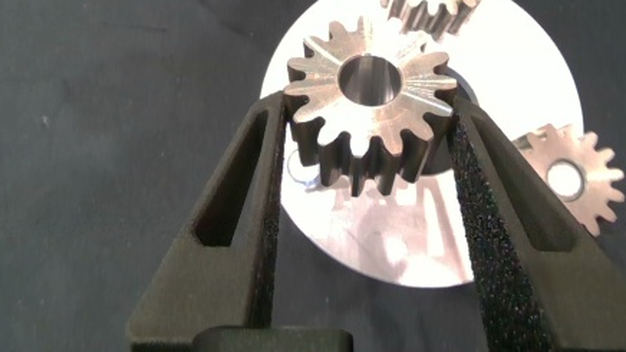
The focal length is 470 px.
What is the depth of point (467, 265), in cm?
18.6
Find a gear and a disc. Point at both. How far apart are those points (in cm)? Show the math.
Gear: pixel (371, 92), depth: about 11.9 cm
Disc: pixel (392, 236), depth: about 18.7 cm
Difference across the image: about 5.5 cm
Depth difference = 18.7 - 11.9 = 6.8 cm
Total distance = sqrt(difference across the image^2 + depth difference^2) = sqrt(5.5^2 + 6.8^2) = 8.7 cm
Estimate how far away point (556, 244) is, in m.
0.081
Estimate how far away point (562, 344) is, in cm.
6.4
